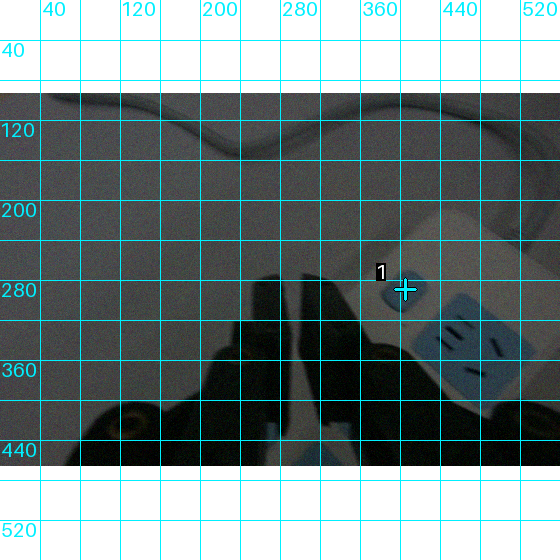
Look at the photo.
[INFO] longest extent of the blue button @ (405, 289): 2 cm.
